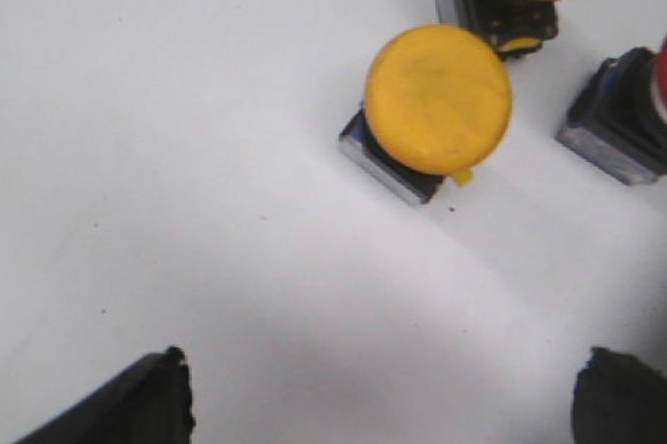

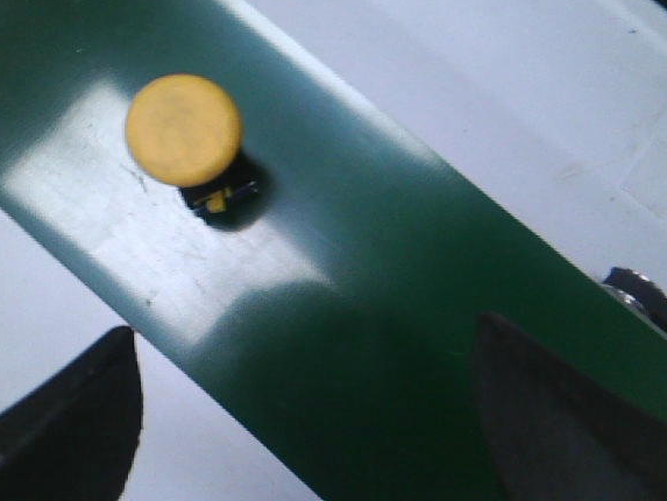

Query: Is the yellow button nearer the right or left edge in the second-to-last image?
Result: Right
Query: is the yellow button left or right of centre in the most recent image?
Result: Left
